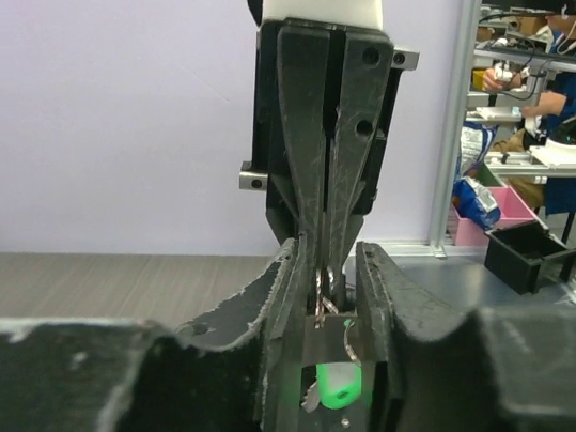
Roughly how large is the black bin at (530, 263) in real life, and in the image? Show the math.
True size: about 15.9 cm
Edges: (486, 268), (567, 248)
Size in the image = sqrt((567 - 486)^2 + (268 - 248)^2) = 83 px
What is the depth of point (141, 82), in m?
0.739
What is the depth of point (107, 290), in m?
0.751
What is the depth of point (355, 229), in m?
0.227
